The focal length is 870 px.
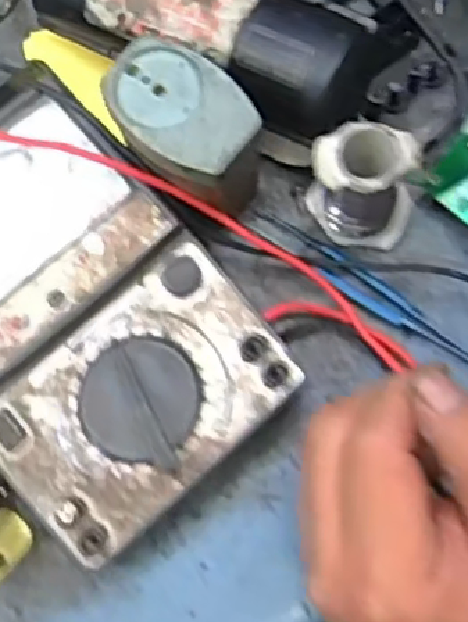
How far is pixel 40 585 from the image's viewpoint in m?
0.363

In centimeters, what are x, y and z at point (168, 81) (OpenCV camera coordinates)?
(-2.5, -8.6, 32.0)

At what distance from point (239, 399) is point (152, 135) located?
10.4cm

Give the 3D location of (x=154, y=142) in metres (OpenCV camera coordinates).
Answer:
(-0.029, -0.061, 0.313)

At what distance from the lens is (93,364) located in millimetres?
337

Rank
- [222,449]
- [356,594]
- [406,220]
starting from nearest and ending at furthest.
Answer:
[356,594], [222,449], [406,220]

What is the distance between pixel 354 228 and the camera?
0.379 meters

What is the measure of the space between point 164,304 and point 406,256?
0.359 ft

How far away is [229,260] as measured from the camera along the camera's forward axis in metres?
0.387

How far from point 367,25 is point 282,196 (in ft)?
0.284

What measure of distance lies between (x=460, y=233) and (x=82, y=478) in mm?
187

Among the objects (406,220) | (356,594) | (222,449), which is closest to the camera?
(356,594)

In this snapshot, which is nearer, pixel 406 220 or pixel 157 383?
pixel 157 383

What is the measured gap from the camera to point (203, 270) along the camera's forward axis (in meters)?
0.346

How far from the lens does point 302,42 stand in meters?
0.330

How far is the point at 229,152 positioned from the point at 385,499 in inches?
5.14

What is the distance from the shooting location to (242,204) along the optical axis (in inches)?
15.38

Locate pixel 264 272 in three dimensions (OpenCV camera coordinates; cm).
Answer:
(1.4, -1.7, 38.4)

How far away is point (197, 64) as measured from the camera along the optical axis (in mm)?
320

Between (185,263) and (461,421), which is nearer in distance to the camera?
(461,421)

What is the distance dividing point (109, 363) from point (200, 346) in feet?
0.115

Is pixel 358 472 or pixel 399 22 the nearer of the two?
pixel 358 472

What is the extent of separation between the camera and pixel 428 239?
37.8cm
